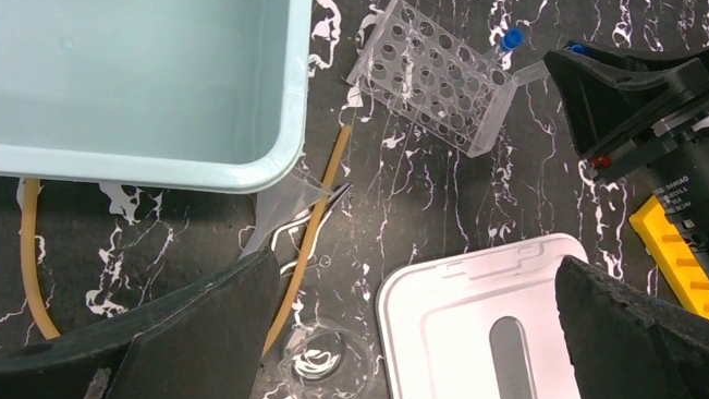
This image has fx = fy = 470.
### What is the forward (approach-axis) distance from the jaw tips to the pale teal plastic bin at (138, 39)? (in centimetres)
23 centimetres

### How much do the fingers need to go left or right to get in line with the pale teal plastic bin? (in centimetres)
left by 20 centimetres

